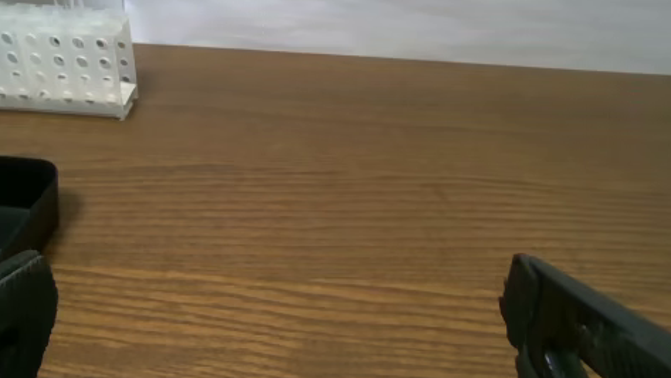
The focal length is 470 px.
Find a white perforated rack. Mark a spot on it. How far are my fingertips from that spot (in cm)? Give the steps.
Where the fingertips would meet: at (278, 282), depth ≈ 9.9 cm
White perforated rack: at (26, 57), depth ≈ 43.9 cm
Ahead = object depth − fingertip depth = 43.9 − 9.9 = 34.0 cm
Right of the fingertips ≈ -23.8 cm
Down from the fingertips ≈ -10.8 cm
Total distance = √(ahead² + right² + down²) = √(34.0² + (-23.8)² + (-10.8)²) = 42.9 cm
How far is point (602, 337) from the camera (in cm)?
7.0
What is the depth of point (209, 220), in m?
0.35
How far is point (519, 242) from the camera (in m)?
0.35
